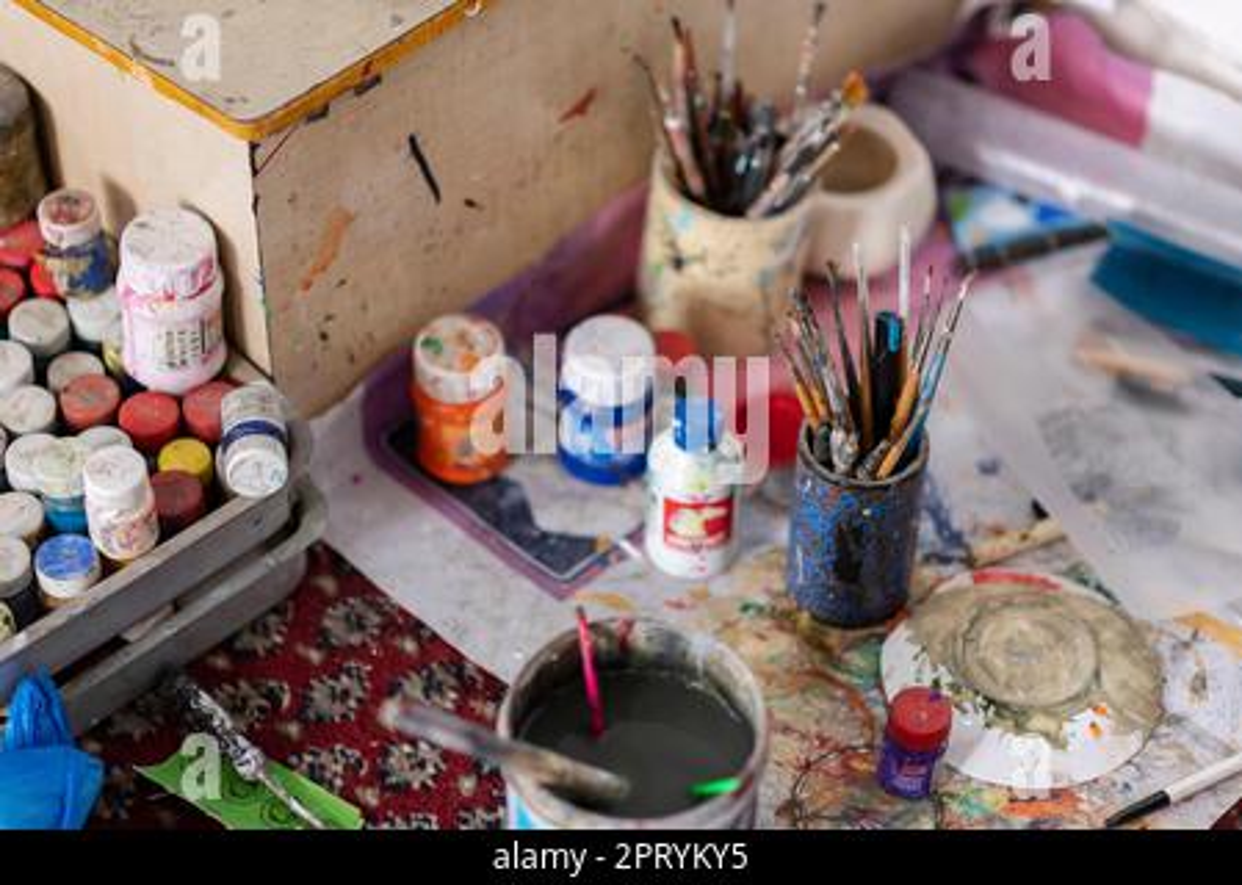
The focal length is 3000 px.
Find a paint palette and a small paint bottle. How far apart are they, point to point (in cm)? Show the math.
Paint palette: at (999, 731), depth ≈ 171.8 cm
Small paint bottle: at (692, 490), depth ≈ 176.6 cm
Offset in the image plane ≈ 22.2 cm
Depth offset = 176.6 - 171.8 = 4.8 cm
Total distance = sqrt(offset in the image plane^2 + depth offset^2) = sqrt(22.2^2 + 4.8^2) = 22.7 cm
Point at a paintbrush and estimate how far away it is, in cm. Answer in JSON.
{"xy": [504, 753], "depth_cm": 149.6}
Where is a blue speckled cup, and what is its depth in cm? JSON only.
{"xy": [853, 540], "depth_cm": 173.4}
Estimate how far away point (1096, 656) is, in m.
1.753
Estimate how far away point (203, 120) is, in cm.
169.1
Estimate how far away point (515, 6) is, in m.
1.771
